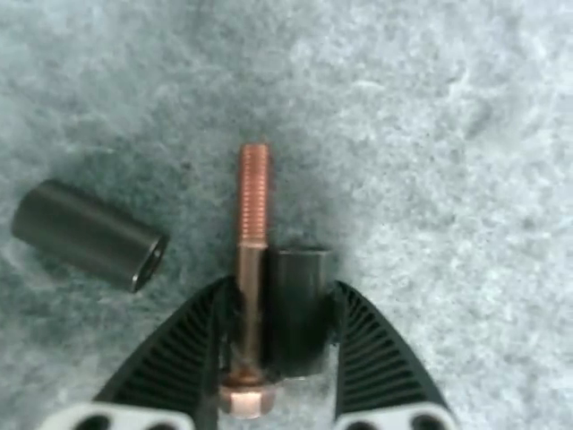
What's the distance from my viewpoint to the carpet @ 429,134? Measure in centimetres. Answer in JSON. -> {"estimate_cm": 12.7}
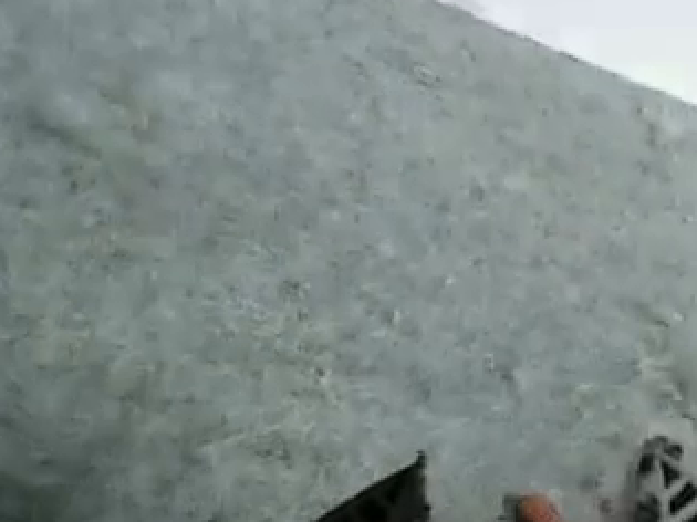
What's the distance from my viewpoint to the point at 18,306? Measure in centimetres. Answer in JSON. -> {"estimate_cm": 25.2}
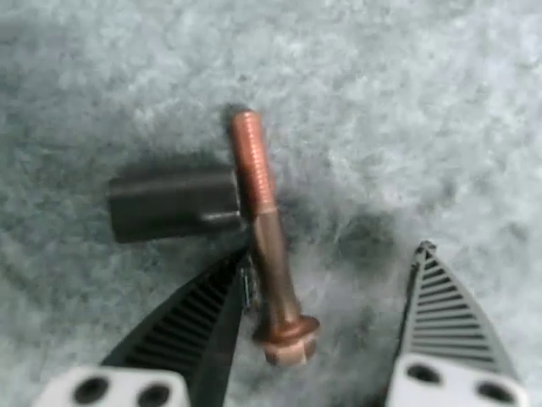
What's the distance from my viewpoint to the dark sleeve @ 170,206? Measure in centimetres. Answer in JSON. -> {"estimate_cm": 10.8}
